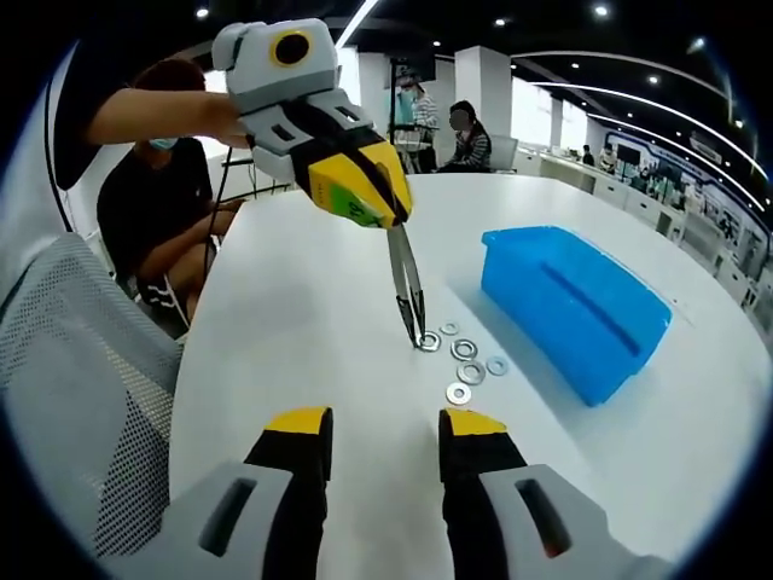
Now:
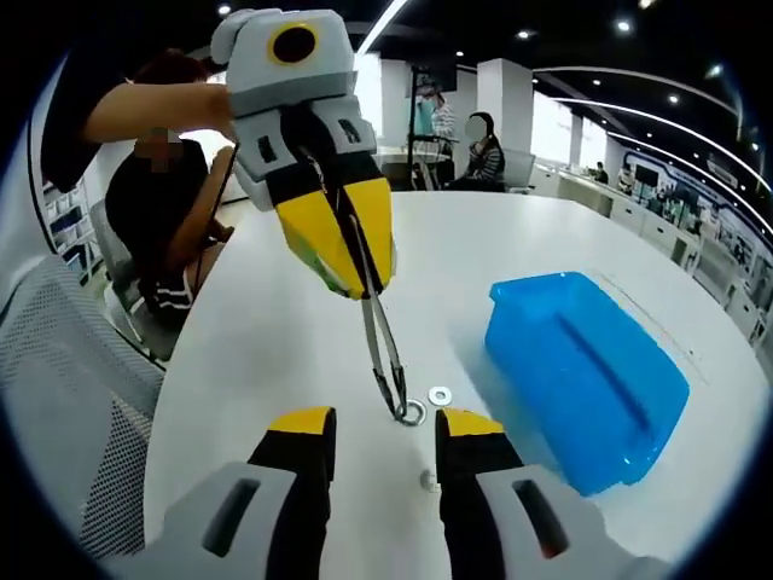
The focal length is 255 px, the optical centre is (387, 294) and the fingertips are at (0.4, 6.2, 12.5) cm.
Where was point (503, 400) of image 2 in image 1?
[504, 328]
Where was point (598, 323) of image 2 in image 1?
[582, 268]
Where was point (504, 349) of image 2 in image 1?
[500, 287]
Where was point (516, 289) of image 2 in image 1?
[506, 237]
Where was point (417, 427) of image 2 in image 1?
[434, 353]
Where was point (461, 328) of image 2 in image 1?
[459, 278]
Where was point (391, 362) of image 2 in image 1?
[411, 288]
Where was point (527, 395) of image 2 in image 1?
[525, 323]
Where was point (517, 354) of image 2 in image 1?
[512, 292]
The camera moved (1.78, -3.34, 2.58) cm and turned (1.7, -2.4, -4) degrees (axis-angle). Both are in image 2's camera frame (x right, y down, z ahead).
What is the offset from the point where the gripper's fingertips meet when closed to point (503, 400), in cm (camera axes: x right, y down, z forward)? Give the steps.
Same point in image 1: (504, 328)
Lens distortion: too large to triangulate
Depth ≈ 15.3 cm
Right of the camera ≈ 8.0 cm
Down from the camera ≈ 7.3 cm
From the fingertips = (right, down, depth) - fingertips = (8.0, 7.3, 15.3) - (0.4, 6.2, 12.5) = (7.6, 1.1, 2.8) cm
Between the fingers? no
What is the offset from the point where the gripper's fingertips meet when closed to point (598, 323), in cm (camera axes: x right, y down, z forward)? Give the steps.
Same point in image 1: (582, 268)
Lens distortion: too large to triangulate
Depth ≈ 17.5 cm
Right of the camera ≈ 19.4 cm
Down from the camera ≈ 2.6 cm
From the fingertips = (right, down, depth) - fingertips = (19.4, 2.6, 17.5) - (0.4, 6.2, 12.5) = (19.0, -3.6, 5.0) cm
Between the fingers? no
